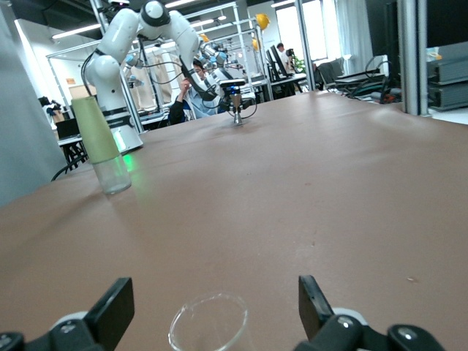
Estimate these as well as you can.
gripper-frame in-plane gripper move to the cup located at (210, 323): Left by 1.1 centimetres, down by 8.1 centimetres
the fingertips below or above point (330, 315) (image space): Above
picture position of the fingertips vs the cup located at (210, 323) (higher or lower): Higher
